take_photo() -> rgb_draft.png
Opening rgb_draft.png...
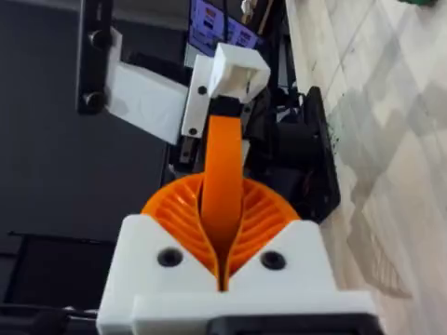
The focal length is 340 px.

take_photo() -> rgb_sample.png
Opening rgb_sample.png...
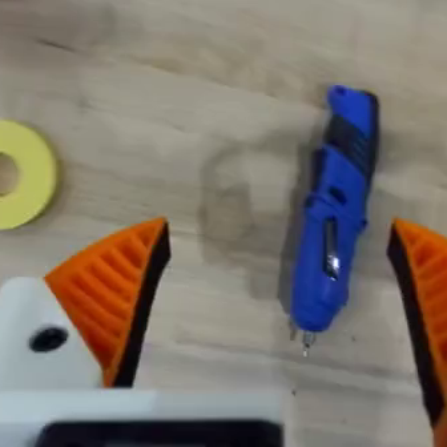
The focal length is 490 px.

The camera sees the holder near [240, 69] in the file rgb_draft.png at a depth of 25.3 centimeters.
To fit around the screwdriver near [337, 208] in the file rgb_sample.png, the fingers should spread 4.9 centimeters.
